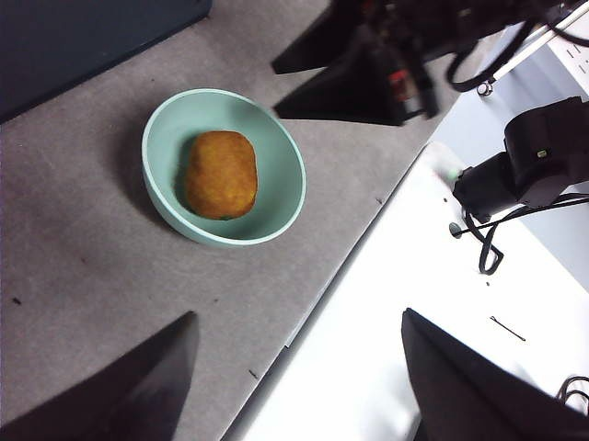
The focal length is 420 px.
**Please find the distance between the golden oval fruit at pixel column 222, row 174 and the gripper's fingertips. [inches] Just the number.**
7.9

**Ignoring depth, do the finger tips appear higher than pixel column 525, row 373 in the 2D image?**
yes

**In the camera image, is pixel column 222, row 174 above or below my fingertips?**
above

